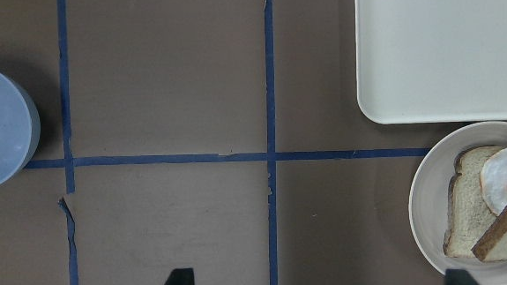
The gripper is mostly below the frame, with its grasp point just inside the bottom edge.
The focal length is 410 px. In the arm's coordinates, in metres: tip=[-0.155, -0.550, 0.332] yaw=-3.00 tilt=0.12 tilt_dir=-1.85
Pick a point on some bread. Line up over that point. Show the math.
Bread: pixel (471, 216)
Going straight down, the gripper lands at: (284, 178)
Offset right in the picture: about 0.221 m
Offset up in the picture: about -0.048 m
Picture right, in the arm's axes = (cos(yaw), sin(yaw)) = (cos(-3.00), sin(-3.00)) = (-0.990, -0.141)
Picture up, in the arm's axes = (-sin(yaw), cos(yaw)) = (0.141, -0.990)
Move = offset right * picture right + offset up * picture up = 0.221 * (-0.990, -0.141) + (-0.048) * (0.141, -0.990) = (-0.226, 0.016) m
Goal = tip + move = (-0.155, -0.550) + (-0.226, 0.016) = (-0.381, -0.534) m
Distance to move = sqrt((-0.226)^2 + 0.016^2) = 0.227 m
Lined up to begin with (within 0.02 m)? 0.227 >= 0.02, so no
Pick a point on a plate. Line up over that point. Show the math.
Plate: pixel (436, 170)
Going straight down, the gripper lands at: (284, 178)
Offset right in the picture: about 0.185 m
Offset up in the picture: about 0.006 m
Picture right, in the arm's axes = (cos(yaw), sin(yaw)) = (cos(-3.00), sin(-3.00)) = (-0.990, -0.141)
Picture up, in the arm's axes = (-sin(yaw), cos(yaw)) = (0.141, -0.990)
Move = offset right * picture right + offset up * picture up = 0.185 * (-0.990, -0.141) + 0.006 * (0.141, -0.990) = (-0.182, -0.032) m
Goal = tip + move = (-0.155, -0.550) + (-0.182, -0.032) = (-0.337, -0.582) m
Distance to move = sqrt((-0.182)^2 + (-0.032)^2) = 0.185 m
Lined up to begin with (within 0.02 m)? 0.185 >= 0.02, so no
